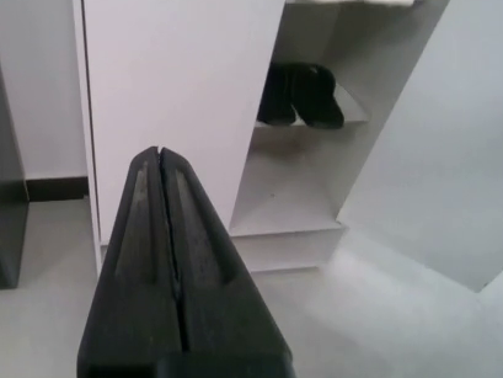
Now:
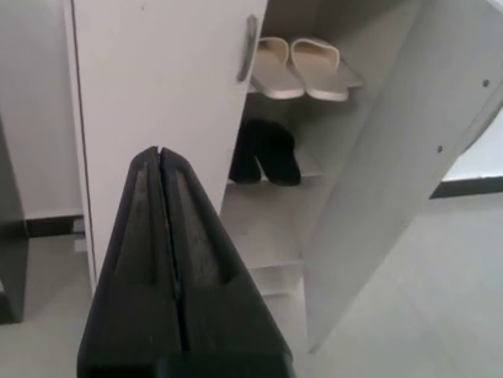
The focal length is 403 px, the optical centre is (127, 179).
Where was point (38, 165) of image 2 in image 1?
[40, 116]
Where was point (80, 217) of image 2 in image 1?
[86, 180]
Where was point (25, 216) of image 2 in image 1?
[25, 176]
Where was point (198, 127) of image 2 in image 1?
[225, 40]
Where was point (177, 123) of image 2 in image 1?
[200, 35]
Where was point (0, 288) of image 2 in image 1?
out of view
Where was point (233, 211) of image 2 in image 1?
[258, 172]
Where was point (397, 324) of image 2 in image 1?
[449, 306]
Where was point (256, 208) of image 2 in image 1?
[285, 170]
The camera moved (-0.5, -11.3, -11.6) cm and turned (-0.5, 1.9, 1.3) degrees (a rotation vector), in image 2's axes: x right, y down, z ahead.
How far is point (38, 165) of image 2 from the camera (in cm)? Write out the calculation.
Same point in image 1: (40, 116)
Lens distortion: small
Without the rotation = (40, 116) rotated by (0.5, -1.9, -1.3) degrees = (24, 114)
Shift in y = 114 − 165 = -51 px
Pixels from centre = 114 − 179 = -65 px
Depth = (focal length × move down − pixels from centre × move ahead) / shift = (403 × (-11.3) − (-65) × (-11.6)) / (-51) = (-4553.9 − 754) / (-51) = -5307.9 / (-51) = 104.1 cm
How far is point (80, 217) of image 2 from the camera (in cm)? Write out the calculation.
Same point in image 1: (86, 180)
Lens distortion: small
Without the rotation = (86, 180) rotated by (0.5, -1.9, -1.3) degrees = (72, 178)
Shift in y = 178 − 217 = -39 px
Pixels from centre = 178 − 179 = -1 px
Depth = (focal length × move down − pixels from centre × move ahead) / shift = (403 × (-11.3) − (-1) × (-11.6)) / (-39) = (-4553.9 − 11.6) / (-39) = -4565.5 / (-39) = 117.1 cm
